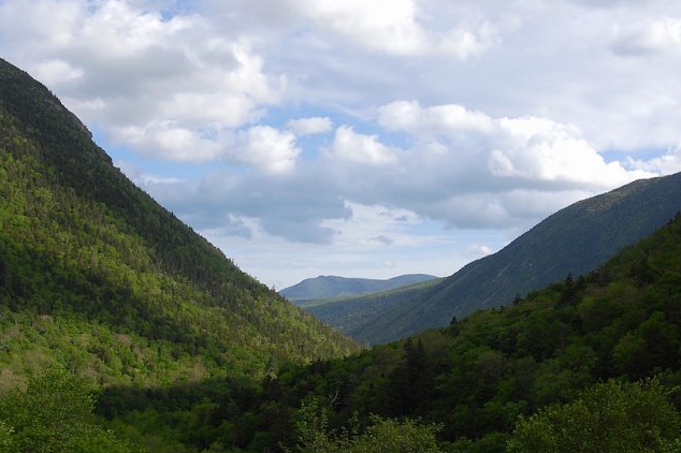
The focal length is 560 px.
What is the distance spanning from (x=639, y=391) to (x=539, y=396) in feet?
127

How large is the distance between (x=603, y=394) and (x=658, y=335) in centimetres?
4831

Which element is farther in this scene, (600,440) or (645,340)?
(645,340)

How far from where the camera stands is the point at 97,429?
63.0 metres

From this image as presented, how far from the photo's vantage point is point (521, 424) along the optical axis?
4149cm

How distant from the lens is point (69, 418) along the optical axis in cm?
6079

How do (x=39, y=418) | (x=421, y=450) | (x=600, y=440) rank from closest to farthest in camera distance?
(x=600, y=440)
(x=421, y=450)
(x=39, y=418)

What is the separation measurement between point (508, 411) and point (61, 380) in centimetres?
5794

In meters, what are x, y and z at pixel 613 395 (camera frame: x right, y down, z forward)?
(17.86, 11.07, 36.96)

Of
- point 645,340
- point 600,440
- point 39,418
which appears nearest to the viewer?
point 600,440

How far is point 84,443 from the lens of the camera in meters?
52.1

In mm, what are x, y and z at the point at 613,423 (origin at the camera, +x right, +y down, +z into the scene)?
(16482, 11897, 34094)

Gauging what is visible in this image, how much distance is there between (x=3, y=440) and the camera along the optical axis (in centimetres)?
3194

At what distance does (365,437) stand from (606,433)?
78.9 ft

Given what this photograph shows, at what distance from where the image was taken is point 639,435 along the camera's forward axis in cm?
3781

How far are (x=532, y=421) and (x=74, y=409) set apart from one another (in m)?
48.9

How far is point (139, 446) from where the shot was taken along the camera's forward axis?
73.2 meters

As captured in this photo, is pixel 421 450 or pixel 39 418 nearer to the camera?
pixel 421 450

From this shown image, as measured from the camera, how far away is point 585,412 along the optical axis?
110ft

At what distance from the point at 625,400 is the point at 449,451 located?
124ft

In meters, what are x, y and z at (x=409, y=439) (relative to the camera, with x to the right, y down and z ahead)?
(5.92, 18.32, 47.93)

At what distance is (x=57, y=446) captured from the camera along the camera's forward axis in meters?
53.8
